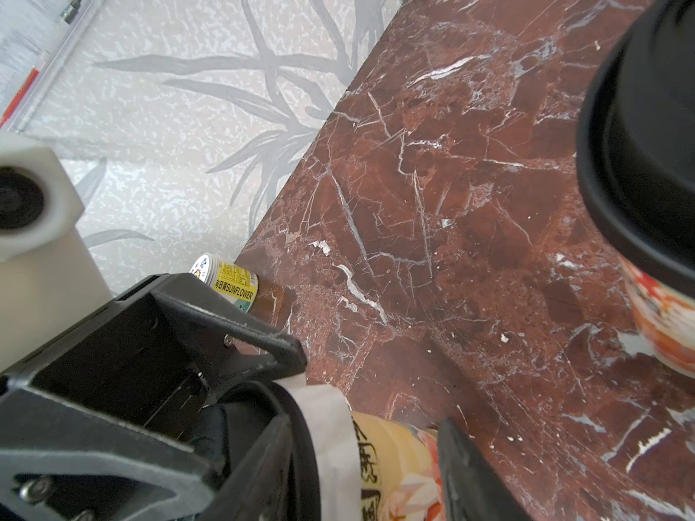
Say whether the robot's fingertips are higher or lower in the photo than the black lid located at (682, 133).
lower
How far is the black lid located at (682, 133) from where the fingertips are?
0.104 metres
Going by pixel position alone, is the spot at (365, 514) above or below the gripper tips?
below
